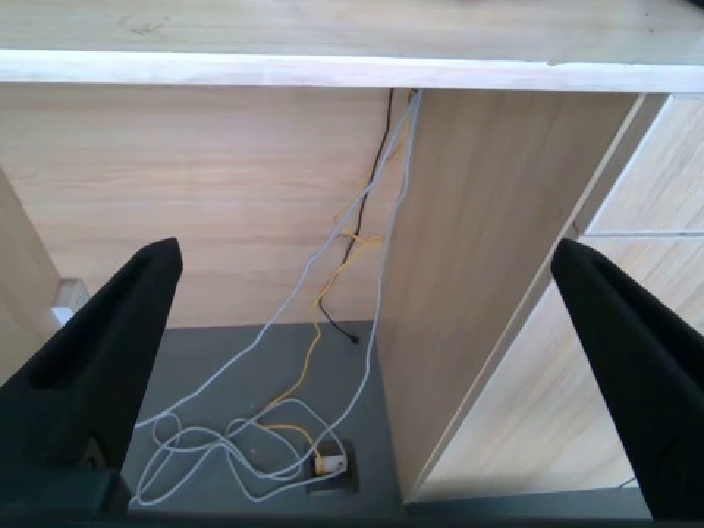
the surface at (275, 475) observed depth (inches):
40.9
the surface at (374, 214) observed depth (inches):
40.8
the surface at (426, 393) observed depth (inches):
33.6
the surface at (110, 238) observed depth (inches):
39.8
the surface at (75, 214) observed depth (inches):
37.6
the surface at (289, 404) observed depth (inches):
44.9
